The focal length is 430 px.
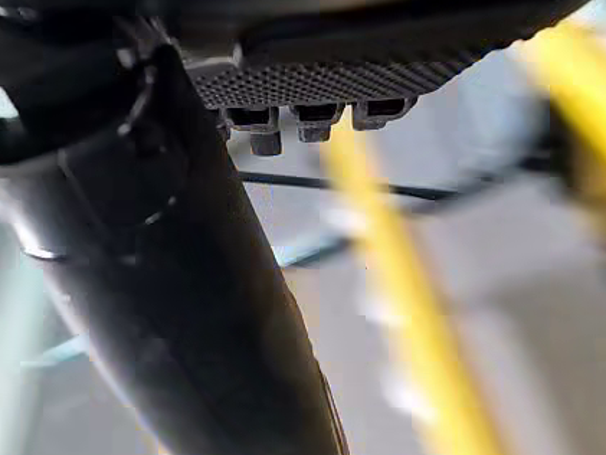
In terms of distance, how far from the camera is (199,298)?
70 mm

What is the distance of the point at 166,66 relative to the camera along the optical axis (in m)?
0.061

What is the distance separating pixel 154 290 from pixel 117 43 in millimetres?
35

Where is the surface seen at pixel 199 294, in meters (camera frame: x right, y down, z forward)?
(-0.017, 0.011, 0.070)

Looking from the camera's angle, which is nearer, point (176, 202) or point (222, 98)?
point (176, 202)

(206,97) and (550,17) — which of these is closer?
(550,17)

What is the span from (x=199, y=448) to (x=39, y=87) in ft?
0.231

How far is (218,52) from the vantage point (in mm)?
66

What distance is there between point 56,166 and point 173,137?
1.6 centimetres

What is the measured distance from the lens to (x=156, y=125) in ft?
0.190

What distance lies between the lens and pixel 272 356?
8.6 cm

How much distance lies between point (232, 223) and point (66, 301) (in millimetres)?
32

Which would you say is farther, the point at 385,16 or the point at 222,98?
the point at 222,98

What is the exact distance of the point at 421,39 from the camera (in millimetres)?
64

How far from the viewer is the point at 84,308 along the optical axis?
0.069 m

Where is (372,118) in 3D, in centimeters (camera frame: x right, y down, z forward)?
(1.9, -3.0, 12.7)

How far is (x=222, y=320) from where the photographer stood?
0.244 feet

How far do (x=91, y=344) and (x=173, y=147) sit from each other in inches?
1.63

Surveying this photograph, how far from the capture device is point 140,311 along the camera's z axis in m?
0.068

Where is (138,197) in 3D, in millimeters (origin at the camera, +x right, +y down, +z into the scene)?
(-23, -4, 60)
